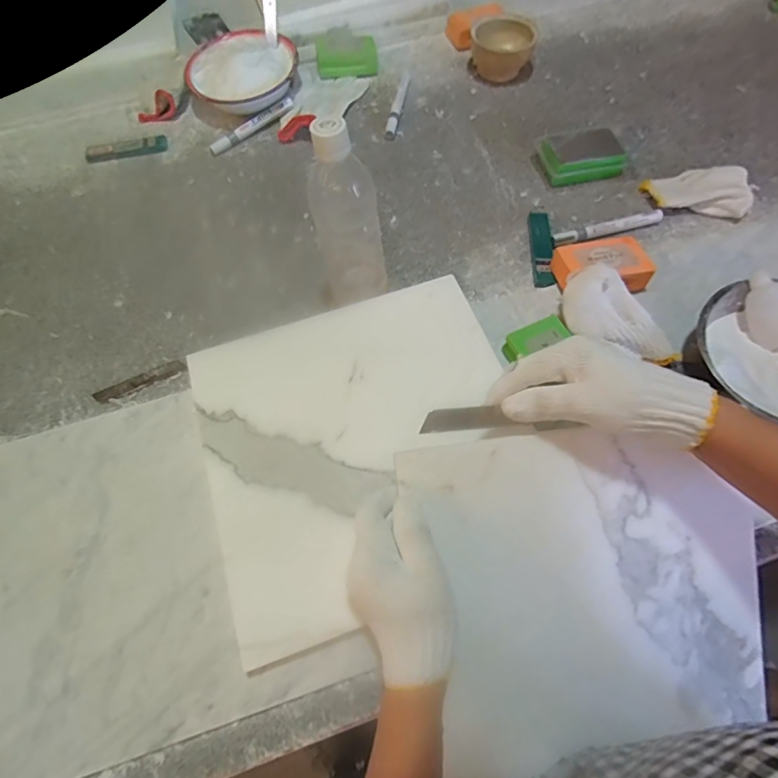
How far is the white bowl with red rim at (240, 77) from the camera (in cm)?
69.4
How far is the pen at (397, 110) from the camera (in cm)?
69.4
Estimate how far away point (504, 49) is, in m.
0.690
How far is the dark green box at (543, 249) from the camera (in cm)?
56.4
